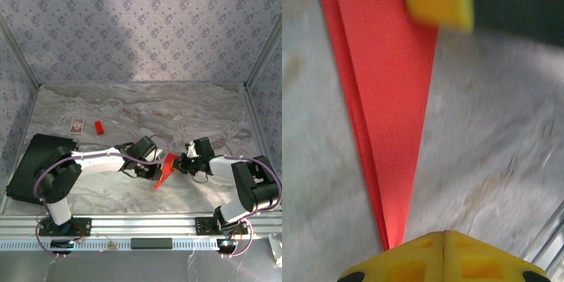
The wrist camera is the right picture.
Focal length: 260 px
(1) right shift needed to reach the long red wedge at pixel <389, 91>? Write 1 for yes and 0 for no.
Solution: 0
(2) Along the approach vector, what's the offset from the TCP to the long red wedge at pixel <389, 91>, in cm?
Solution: 4.8 centimeters.
